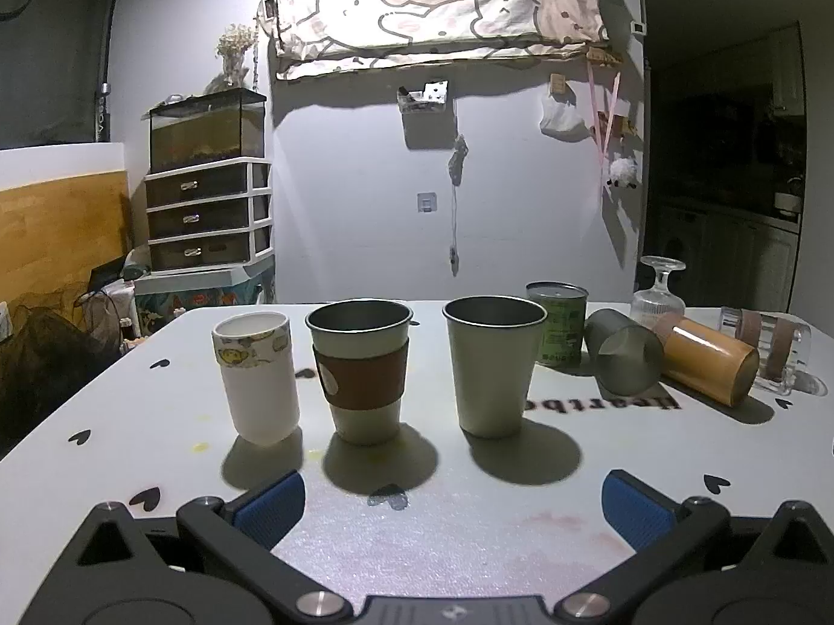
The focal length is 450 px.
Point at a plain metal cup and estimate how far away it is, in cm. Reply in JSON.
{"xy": [492, 365], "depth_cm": 34.7}
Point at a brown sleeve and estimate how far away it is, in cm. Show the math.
Position in the image: (363, 371)
Edges: (320, 380), (404, 374)
Size in pixels = √((404 - 320)² + (380 - 374)²) = 84 px
Actual size ≈ 6.7 cm
Depth = focal length · actual size / size in pixels = 450 · 6.7 / 84 = 35.9 cm
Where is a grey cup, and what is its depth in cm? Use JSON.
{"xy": [622, 351], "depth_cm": 43.5}
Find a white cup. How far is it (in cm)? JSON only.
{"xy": [258, 378], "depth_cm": 32.5}
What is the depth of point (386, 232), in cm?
129.2
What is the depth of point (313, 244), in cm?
129.3
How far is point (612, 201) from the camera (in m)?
1.26
